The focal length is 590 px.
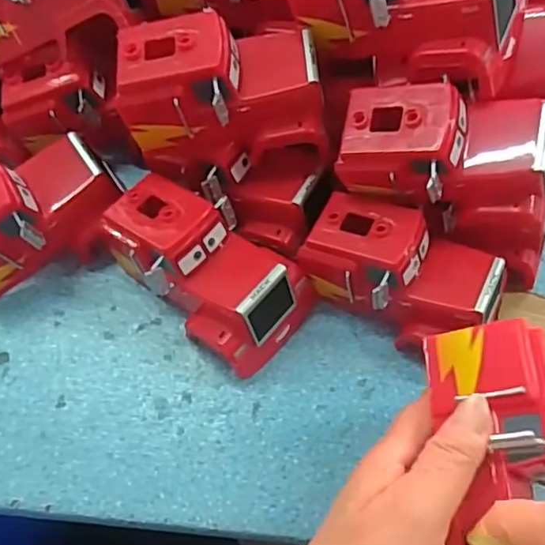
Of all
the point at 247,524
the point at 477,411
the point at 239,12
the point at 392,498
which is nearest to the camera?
the point at 392,498

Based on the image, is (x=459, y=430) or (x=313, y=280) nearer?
(x=459, y=430)

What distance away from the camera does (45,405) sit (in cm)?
35.4

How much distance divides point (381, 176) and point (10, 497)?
0.908 ft

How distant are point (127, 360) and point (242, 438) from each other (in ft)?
0.29

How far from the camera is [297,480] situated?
329 millimetres

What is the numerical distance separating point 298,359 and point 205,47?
0.611 ft

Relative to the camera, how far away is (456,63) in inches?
12.78

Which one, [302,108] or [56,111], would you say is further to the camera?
[56,111]

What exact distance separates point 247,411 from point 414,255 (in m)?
0.14

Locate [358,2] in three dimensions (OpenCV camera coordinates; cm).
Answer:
(4.7, -14.5, 33.0)

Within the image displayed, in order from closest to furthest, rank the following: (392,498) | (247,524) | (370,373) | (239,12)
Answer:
1. (392,498)
2. (247,524)
3. (370,373)
4. (239,12)

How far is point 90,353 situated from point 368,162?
0.21m

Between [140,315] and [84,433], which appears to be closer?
[84,433]

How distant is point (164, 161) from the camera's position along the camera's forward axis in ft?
1.25

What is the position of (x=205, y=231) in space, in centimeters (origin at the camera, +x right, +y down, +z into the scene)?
(-3.8, -2.3, 34.5)

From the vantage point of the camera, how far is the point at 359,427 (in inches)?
13.53

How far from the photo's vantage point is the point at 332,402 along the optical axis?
0.35 metres

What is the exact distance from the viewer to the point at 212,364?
36.5cm

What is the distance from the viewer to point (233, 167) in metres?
0.37

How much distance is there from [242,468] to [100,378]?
0.344 feet

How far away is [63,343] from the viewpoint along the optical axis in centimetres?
37.4

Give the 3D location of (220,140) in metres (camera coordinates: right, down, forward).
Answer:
(-0.031, -0.078, 0.361)
